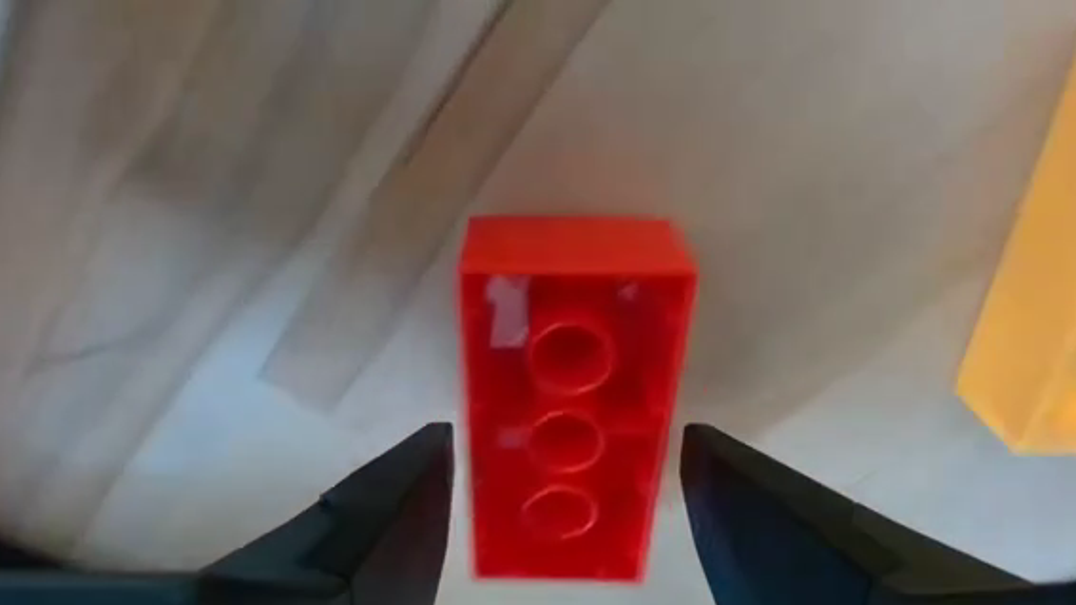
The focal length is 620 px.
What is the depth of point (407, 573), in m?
0.07
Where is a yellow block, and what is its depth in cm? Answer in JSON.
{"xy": [1042, 370], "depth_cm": 10.3}
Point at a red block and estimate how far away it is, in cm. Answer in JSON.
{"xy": [575, 282], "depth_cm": 8.8}
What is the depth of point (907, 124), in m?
0.10
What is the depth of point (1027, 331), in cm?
10.6
